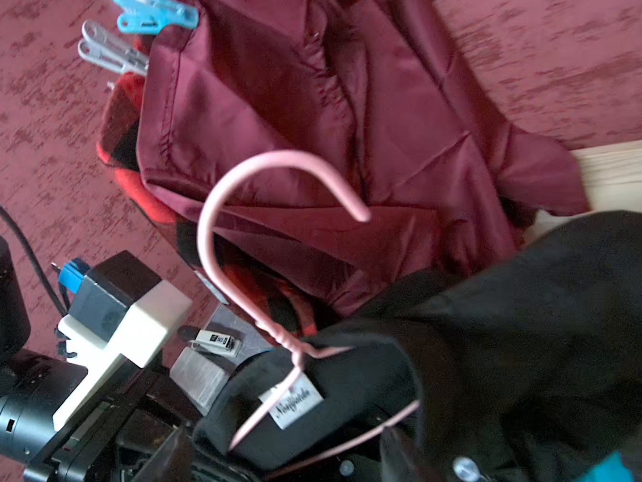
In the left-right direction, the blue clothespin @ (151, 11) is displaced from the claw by 0.094m left.
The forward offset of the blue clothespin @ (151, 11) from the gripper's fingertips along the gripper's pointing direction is 0.210m.
